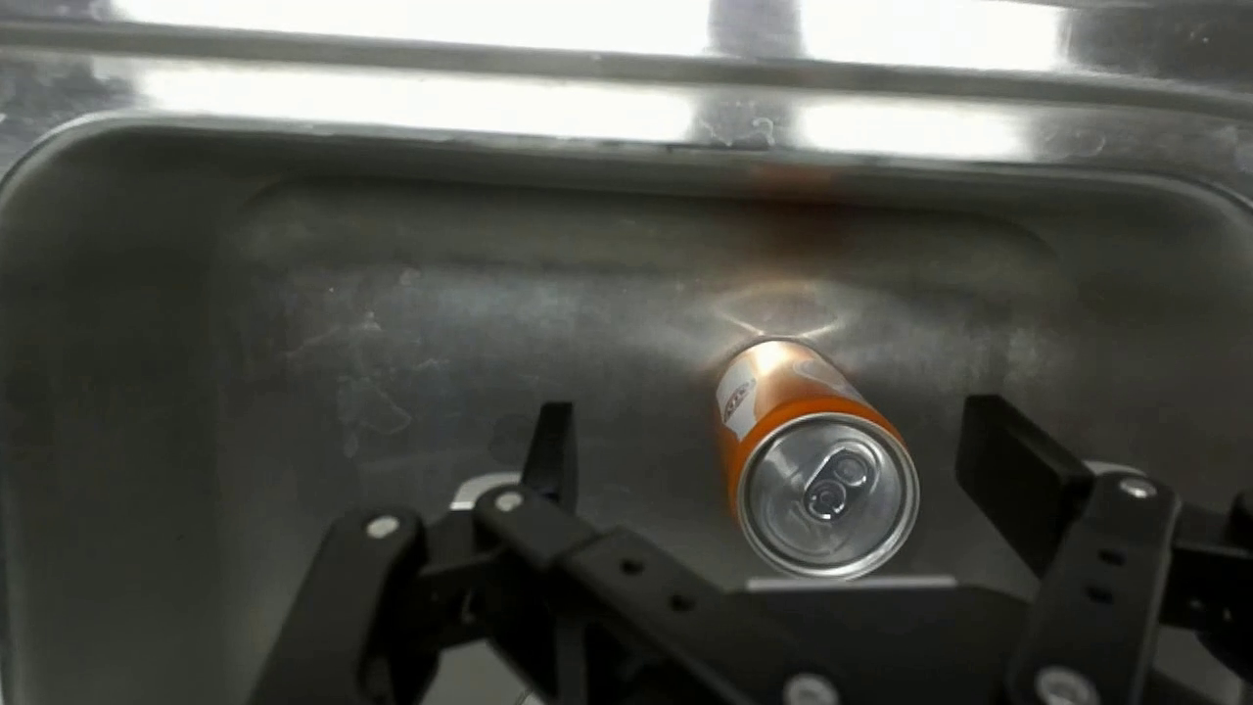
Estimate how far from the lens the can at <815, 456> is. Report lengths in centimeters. about 22.2 cm
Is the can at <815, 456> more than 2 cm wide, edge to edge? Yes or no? yes
